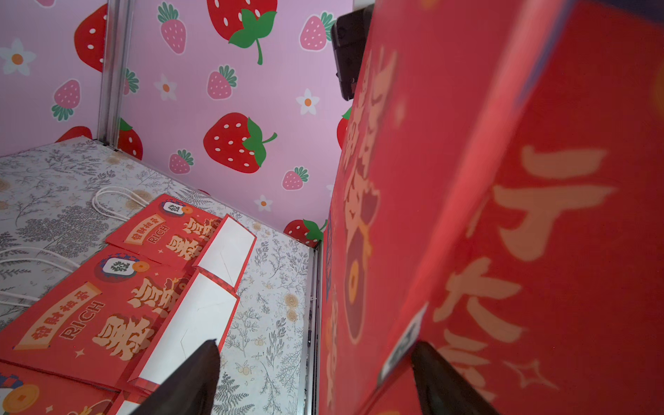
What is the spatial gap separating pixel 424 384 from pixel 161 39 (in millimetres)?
805

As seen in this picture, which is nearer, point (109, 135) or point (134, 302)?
point (134, 302)

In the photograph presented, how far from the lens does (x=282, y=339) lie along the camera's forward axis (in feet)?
1.567

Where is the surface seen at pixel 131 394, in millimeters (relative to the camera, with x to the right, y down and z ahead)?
(-268, 235, 295)

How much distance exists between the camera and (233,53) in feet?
1.930

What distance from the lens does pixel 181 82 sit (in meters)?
0.615

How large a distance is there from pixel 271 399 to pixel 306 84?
645 mm

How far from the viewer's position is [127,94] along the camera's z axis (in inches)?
24.62

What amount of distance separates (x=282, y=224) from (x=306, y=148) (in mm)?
261

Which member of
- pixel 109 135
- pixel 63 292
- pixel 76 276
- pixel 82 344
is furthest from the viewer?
pixel 109 135

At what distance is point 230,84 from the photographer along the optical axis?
0.617 metres

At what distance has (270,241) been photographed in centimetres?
68.3

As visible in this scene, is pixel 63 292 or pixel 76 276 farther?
pixel 76 276

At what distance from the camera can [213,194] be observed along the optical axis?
752 millimetres

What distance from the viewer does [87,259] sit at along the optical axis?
1.292 feet

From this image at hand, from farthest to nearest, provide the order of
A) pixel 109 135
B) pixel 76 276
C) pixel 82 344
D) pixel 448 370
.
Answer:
pixel 109 135
pixel 76 276
pixel 82 344
pixel 448 370

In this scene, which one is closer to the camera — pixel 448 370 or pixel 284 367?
pixel 448 370

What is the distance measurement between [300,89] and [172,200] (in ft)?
1.397

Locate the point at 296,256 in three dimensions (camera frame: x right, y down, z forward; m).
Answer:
(-0.109, 0.139, 0.695)

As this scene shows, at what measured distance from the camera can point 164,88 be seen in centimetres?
62.2

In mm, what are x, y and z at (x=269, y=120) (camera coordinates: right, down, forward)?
(-174, -223, 654)

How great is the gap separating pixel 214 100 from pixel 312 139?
279mm

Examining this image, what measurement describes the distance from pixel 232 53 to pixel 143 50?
0.736 feet
